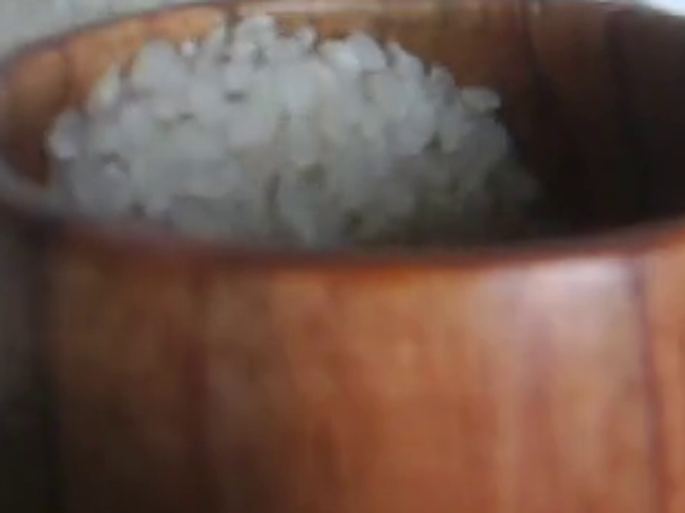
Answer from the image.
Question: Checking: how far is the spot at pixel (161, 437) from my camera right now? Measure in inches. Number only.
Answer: 2.5

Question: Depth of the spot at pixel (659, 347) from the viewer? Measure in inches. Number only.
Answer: 2.5

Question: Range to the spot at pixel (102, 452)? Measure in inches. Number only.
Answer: 2.6

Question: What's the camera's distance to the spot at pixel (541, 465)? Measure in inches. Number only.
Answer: 2.5

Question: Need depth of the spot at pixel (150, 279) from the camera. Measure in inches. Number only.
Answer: 2.4

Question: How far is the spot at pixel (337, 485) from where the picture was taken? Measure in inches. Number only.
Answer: 2.5

